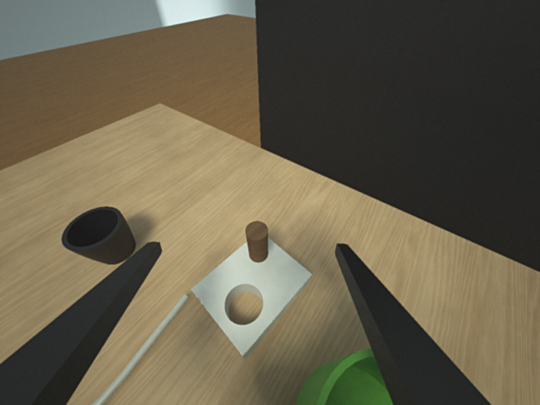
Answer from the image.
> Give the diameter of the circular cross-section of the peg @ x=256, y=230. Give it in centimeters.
1.8
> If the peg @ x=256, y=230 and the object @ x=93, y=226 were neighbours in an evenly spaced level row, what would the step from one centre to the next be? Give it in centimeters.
14.6
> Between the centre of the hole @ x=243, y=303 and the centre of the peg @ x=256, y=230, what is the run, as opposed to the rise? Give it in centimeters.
4.3
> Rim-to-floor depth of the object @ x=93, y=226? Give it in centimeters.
3.9
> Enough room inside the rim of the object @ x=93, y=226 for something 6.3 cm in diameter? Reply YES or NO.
NO
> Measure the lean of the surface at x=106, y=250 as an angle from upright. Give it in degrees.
8
